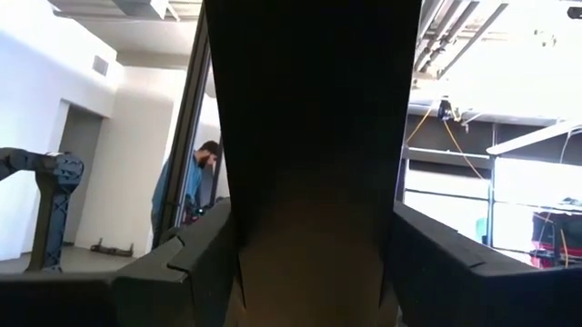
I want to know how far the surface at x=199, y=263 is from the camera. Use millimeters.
62 mm
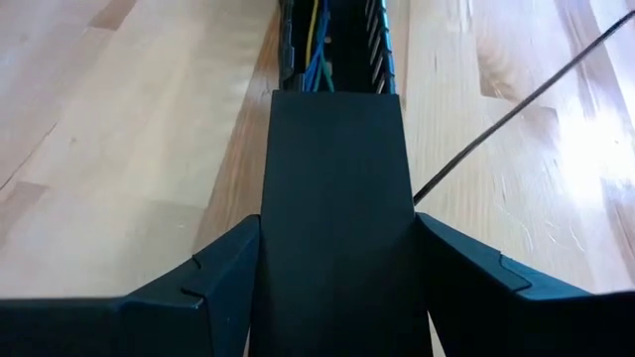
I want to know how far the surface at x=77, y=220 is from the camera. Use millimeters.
147 mm
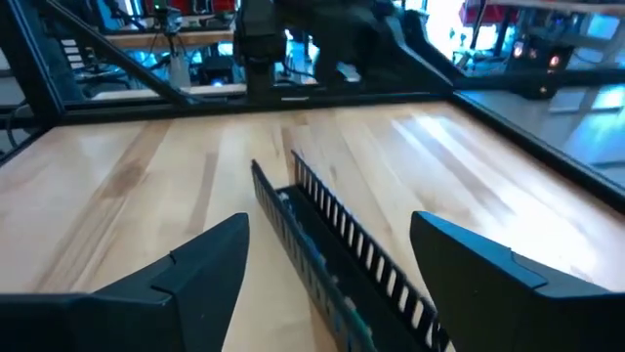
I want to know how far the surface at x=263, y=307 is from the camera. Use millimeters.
240 mm
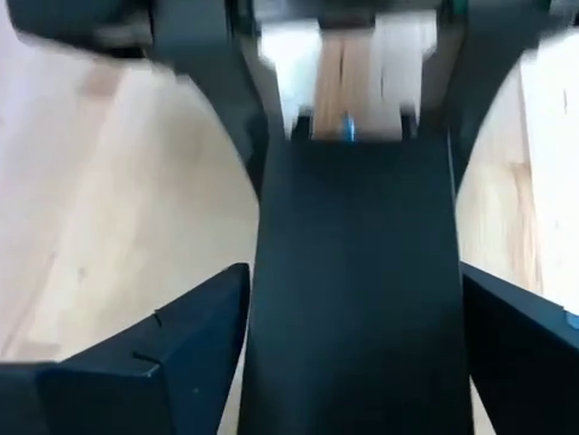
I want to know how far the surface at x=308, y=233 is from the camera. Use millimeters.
93 mm
